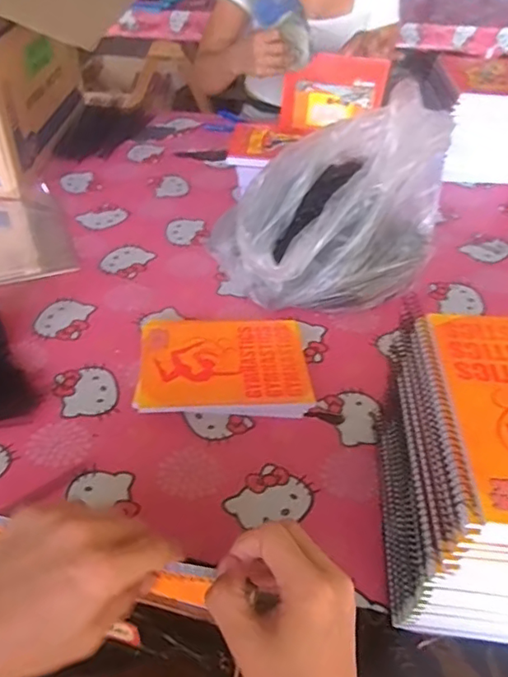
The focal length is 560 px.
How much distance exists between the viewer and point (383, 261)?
769 mm

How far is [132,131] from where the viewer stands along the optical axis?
1245mm

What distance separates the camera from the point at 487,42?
82.29 inches

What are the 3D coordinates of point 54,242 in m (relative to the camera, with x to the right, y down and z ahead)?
(-0.364, -0.175, 1.012)

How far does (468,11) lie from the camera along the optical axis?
7.552 feet

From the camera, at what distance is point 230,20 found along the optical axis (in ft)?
4.419

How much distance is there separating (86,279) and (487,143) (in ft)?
2.551

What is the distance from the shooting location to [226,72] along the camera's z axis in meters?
1.183

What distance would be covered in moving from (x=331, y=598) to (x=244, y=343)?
0.433 m

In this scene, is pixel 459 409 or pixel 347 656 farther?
pixel 459 409

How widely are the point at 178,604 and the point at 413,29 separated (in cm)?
224.8

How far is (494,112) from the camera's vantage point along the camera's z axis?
1.050 m

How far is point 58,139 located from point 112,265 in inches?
17.50

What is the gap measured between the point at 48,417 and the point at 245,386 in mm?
233

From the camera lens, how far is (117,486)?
1.880ft

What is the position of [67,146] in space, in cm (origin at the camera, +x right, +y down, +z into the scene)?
(-38.2, -39.2, 115.0)

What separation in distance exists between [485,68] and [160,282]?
0.794 metres

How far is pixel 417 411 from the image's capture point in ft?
1.463

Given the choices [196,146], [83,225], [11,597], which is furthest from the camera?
[196,146]

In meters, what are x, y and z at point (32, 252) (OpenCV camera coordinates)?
(-0.405, -0.157, 1.012)

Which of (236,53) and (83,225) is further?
(236,53)

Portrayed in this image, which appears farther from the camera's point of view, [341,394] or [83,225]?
[83,225]

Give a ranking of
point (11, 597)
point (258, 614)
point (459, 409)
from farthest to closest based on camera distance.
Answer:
point (459, 409) > point (258, 614) > point (11, 597)
